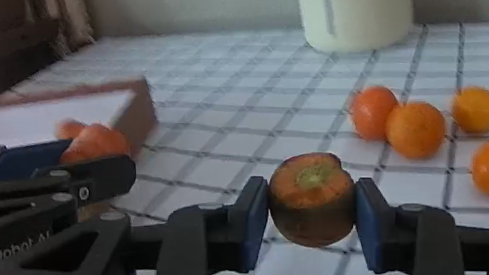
If the smooth oval orange fruit @ (414, 125) were nudged toward the picture's centre line, which way would it travel, left or right?
A) left
B) right
Answer:
A
Of the smooth oval orange fruit @ (414, 125) and the brownish stub fruit @ (310, 190), is the brownish stub fruit @ (310, 190) the one that isn't nearer the camera?
A) yes
B) no
Answer:
B
Assuming the brownish stub fruit @ (310, 190) and the smooth oval orange fruit @ (414, 125) were identical in real size, which would cover fewer pixels, the brownish stub fruit @ (310, 190) or the smooth oval orange fruit @ (414, 125)?
A) the smooth oval orange fruit
B) the brownish stub fruit
Answer:
A
Which way does the smooth oval orange fruit @ (414, 125) slide in the picture if it's pulled away from the brownish stub fruit @ (310, 190), left or right?
A) right
B) left
Answer:
A
